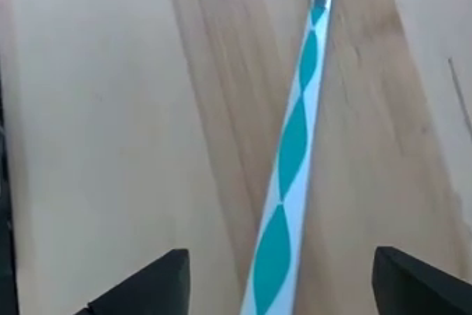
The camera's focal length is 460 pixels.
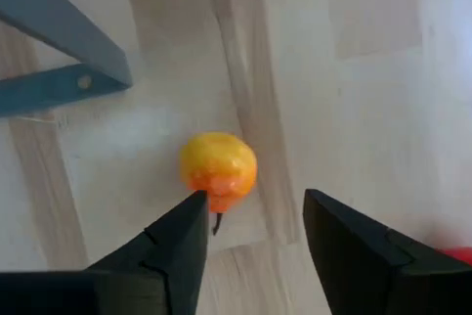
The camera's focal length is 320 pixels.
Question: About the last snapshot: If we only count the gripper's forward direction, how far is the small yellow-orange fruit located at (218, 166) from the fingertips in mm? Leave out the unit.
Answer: 24

